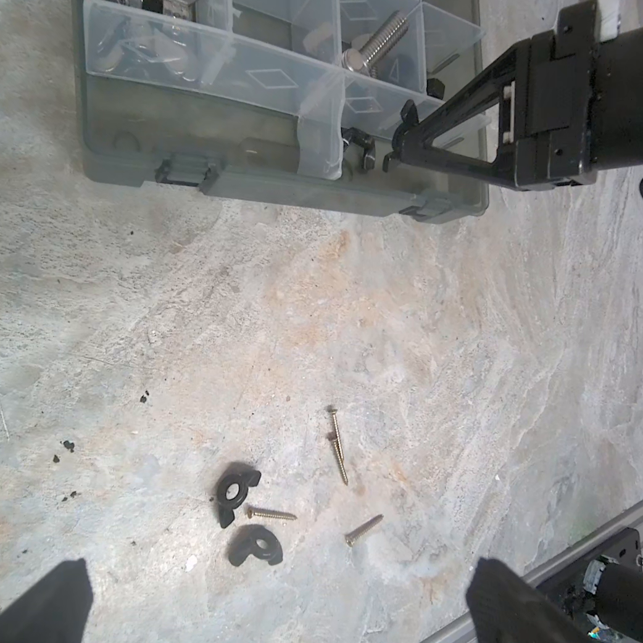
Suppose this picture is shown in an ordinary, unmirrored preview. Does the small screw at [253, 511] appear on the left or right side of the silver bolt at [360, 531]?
left
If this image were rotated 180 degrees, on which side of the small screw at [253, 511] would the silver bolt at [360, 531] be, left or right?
left
